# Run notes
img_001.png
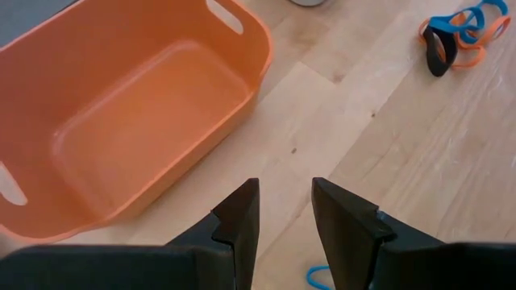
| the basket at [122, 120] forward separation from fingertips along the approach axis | 143 mm |
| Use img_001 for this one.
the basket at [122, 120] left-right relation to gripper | left |
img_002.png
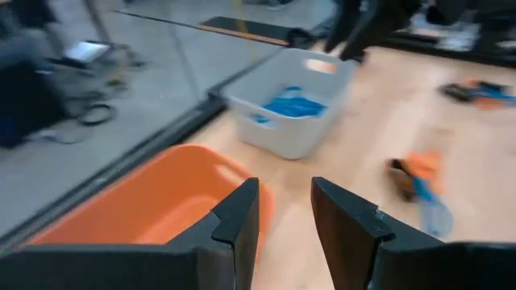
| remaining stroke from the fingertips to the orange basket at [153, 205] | 163 mm |
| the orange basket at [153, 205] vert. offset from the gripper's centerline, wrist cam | 109 mm down |
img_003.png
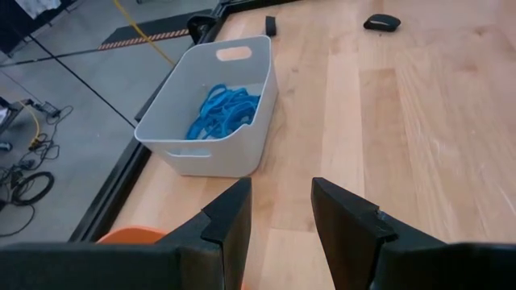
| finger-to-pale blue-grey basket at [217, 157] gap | 186 mm |
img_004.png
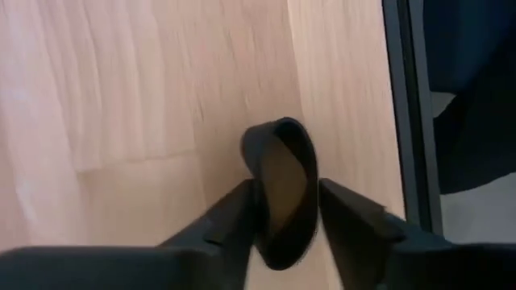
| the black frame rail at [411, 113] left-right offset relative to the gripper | 61 mm right |
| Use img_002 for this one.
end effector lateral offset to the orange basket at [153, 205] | 133 mm left |
